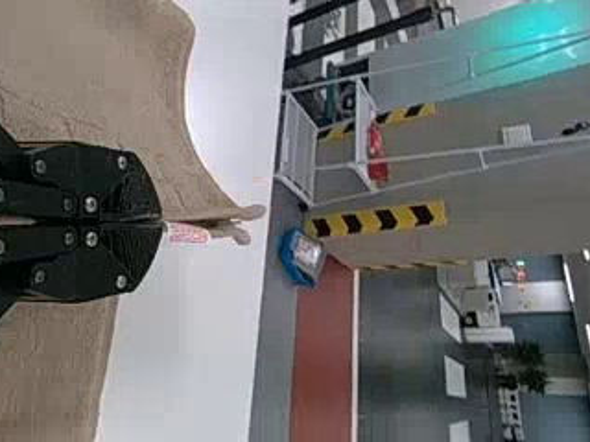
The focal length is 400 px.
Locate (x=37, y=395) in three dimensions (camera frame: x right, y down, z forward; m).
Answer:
(-0.148, 0.100, 0.229)

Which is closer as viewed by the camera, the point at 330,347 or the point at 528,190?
the point at 528,190

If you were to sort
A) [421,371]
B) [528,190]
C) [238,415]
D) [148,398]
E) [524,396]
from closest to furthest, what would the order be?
1. [148,398]
2. [238,415]
3. [528,190]
4. [421,371]
5. [524,396]

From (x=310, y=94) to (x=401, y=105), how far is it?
1.975ft

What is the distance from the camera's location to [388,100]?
2382mm

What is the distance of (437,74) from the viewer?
227.6 centimetres

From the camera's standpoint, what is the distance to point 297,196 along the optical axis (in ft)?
7.35

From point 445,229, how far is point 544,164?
0.55 m

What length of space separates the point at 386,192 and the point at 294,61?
0.87 metres

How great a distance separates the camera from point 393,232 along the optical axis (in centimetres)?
220.5

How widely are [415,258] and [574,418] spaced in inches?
469.51

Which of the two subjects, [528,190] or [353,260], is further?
[353,260]

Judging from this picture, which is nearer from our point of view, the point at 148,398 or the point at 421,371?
the point at 148,398

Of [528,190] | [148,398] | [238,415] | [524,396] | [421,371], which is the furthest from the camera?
[524,396]

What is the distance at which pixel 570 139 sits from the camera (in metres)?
1.57

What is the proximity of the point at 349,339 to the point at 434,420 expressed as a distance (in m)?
2.87

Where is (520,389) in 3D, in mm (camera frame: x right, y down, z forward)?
(6605, 4938, 11622)

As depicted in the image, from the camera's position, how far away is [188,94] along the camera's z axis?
0.40m

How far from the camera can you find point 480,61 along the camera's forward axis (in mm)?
2149

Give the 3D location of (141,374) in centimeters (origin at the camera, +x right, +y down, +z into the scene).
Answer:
(-11.8, 11.8, 30.6)

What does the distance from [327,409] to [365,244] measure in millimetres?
1031

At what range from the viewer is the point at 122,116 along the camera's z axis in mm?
302

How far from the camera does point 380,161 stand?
1834 mm
